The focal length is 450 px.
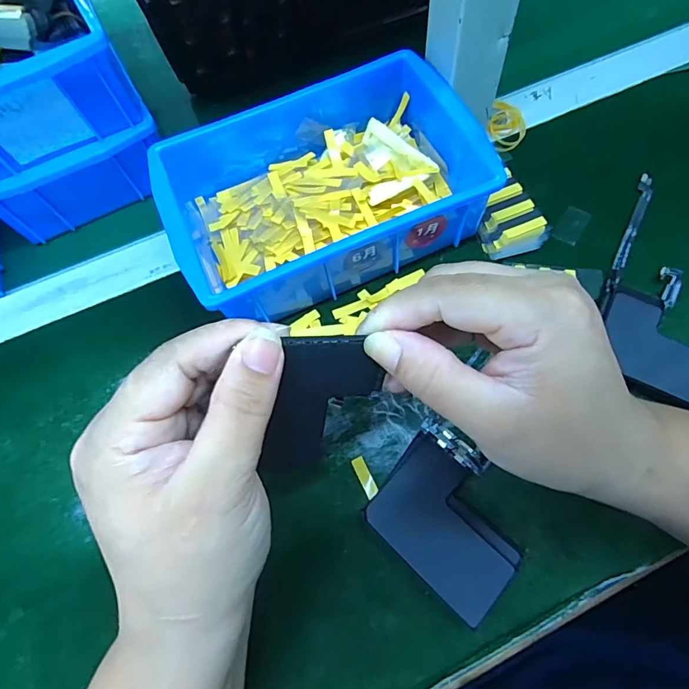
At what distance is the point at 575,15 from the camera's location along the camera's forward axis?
4.662 ft

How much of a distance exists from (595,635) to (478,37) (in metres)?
0.39

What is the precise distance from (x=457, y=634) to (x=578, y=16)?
6.121 ft

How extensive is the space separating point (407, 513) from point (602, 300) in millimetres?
187

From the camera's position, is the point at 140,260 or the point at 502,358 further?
the point at 140,260

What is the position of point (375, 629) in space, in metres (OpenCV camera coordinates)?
(0.017, 0.146, 0.237)

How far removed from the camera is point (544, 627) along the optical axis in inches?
8.98

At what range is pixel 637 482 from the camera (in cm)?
15.8

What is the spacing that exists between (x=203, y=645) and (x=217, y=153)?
0.30 m

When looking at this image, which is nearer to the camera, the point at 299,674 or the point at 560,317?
the point at 560,317

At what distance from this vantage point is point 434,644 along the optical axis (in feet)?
0.76

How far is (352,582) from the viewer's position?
0.25 meters

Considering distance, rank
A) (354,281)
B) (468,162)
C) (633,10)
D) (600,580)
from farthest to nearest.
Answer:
(633,10) → (354,281) → (468,162) → (600,580)

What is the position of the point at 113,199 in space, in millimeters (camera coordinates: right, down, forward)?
(-180, -114, 354)

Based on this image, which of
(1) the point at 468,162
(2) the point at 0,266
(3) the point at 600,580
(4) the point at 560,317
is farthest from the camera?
(2) the point at 0,266

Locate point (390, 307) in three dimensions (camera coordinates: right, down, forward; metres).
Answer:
(0.017, -0.014, 0.164)

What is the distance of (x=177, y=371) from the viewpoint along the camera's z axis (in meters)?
0.15

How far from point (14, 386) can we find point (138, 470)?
0.23 metres

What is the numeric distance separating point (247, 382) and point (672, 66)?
473 mm

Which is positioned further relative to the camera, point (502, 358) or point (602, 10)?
point (602, 10)

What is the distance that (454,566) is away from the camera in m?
0.23

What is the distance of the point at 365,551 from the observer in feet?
0.82

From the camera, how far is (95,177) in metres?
0.33
